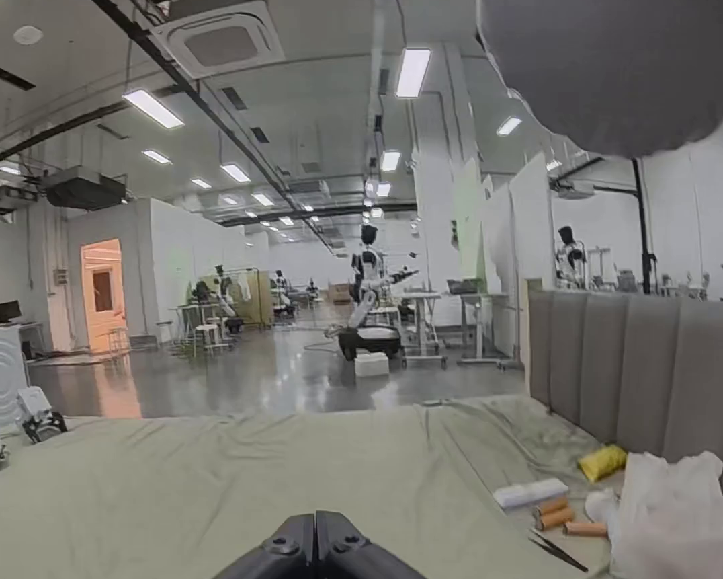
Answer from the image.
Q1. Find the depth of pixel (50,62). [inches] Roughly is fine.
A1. 166

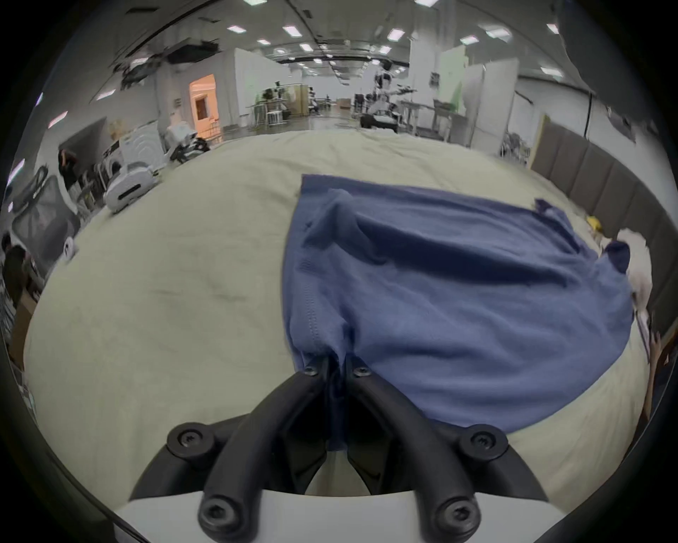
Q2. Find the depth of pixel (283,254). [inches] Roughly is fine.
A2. 7

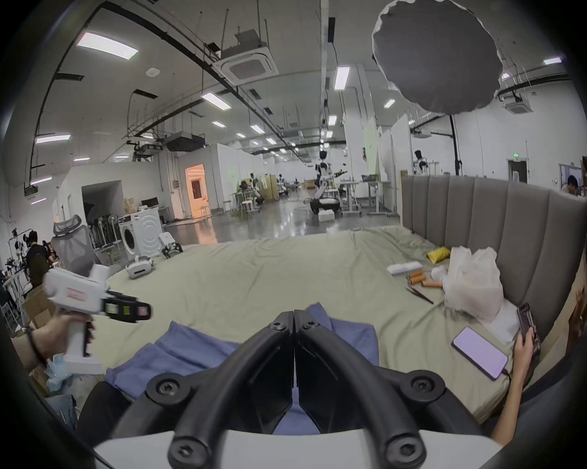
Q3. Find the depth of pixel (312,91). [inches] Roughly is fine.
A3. 226

